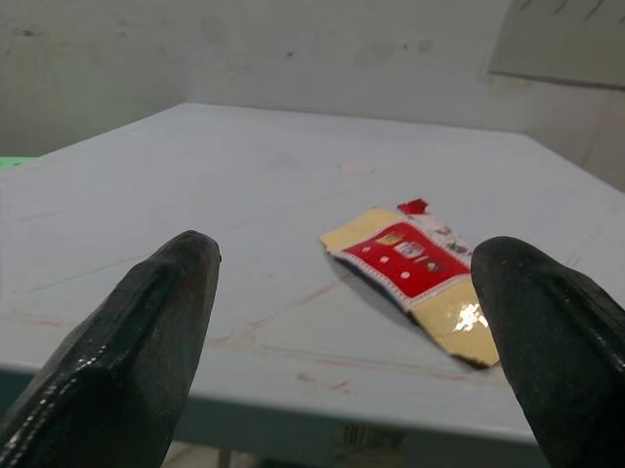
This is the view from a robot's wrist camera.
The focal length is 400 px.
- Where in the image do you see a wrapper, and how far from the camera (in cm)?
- (416, 269), 28.5 centimetres
